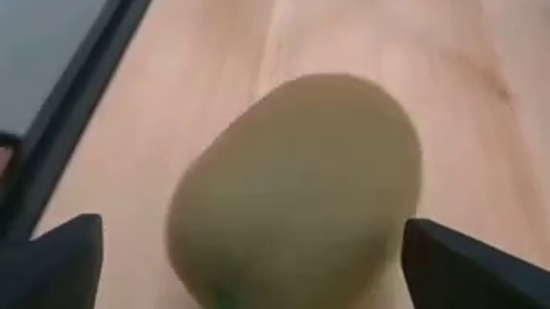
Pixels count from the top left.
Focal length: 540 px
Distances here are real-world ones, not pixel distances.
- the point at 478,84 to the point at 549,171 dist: 46 mm.
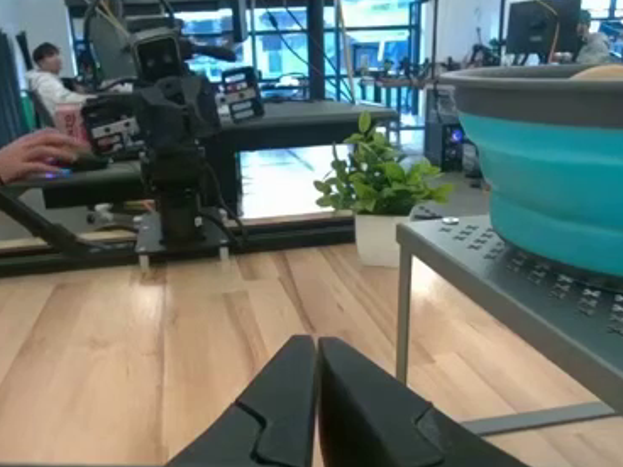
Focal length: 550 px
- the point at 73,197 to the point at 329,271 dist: 611 mm.
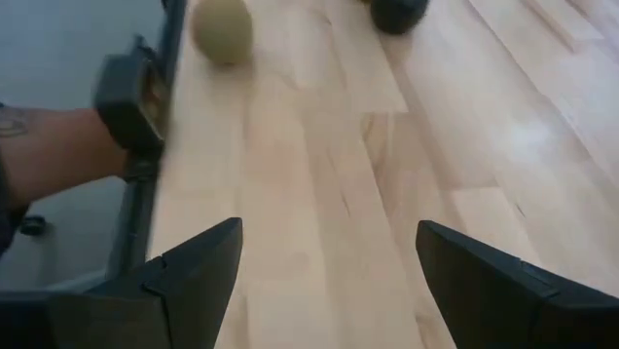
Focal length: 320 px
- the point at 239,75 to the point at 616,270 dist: 307 mm.
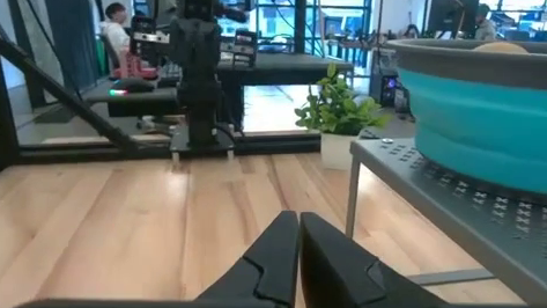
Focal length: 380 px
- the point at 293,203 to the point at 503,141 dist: 387 mm.
